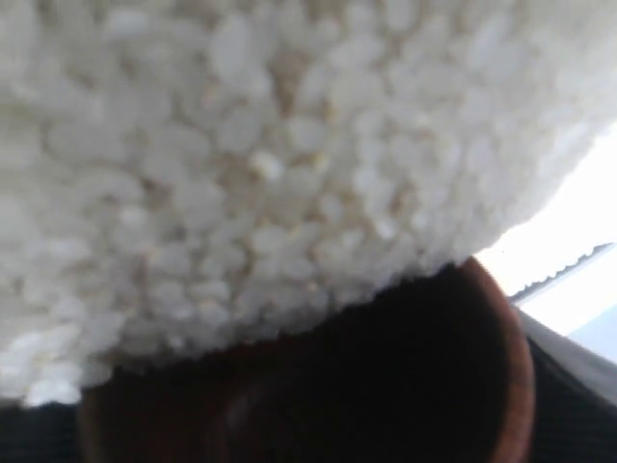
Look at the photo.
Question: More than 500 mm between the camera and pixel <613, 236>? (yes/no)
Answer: No

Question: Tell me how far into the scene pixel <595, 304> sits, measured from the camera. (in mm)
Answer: Around 320 mm

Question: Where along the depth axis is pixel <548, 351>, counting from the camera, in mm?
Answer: Around 81 mm

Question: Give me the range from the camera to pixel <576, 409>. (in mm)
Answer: Around 74 mm

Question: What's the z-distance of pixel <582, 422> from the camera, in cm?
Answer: Around 7.3 cm

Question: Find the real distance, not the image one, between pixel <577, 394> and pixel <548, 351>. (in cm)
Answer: Around 0.9 cm

